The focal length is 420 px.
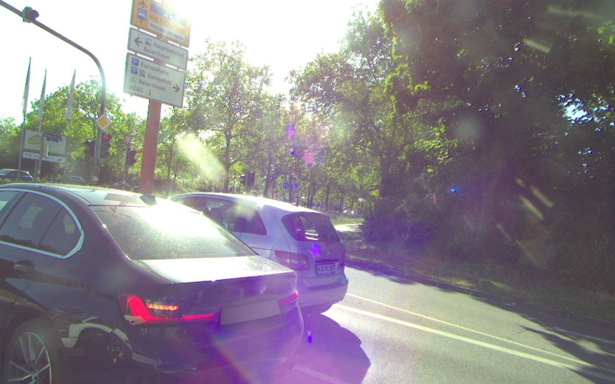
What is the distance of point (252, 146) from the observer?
3288cm

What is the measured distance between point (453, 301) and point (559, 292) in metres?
3.79

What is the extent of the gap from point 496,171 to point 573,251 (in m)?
2.99

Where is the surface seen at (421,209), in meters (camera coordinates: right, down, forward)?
(4.27, 0.66, 15.98)

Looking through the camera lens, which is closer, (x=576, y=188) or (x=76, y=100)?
(x=576, y=188)

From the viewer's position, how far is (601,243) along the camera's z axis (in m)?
11.7

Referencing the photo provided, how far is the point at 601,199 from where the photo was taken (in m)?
13.9

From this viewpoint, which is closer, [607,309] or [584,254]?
[607,309]

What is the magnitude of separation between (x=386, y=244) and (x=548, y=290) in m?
6.51

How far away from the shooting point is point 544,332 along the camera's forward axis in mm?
7504

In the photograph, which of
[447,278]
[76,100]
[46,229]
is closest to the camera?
[46,229]

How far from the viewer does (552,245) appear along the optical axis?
12519 mm

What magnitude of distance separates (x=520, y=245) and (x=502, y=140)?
3.17 meters

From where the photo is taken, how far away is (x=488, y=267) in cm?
1299

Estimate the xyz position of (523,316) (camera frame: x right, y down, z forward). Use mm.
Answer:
(4507, 2501, 8823)

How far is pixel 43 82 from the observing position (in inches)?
1410

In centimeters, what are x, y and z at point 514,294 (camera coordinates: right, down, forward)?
(513, 244, 1048)

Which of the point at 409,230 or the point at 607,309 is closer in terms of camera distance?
the point at 607,309

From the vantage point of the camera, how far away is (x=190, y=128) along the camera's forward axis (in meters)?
32.7

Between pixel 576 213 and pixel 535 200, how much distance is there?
149cm

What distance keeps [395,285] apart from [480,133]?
480 cm

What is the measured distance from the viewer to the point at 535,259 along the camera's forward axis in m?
12.3

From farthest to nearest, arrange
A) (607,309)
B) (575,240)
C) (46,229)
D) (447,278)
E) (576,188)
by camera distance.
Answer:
(576,188)
(575,240)
(447,278)
(607,309)
(46,229)
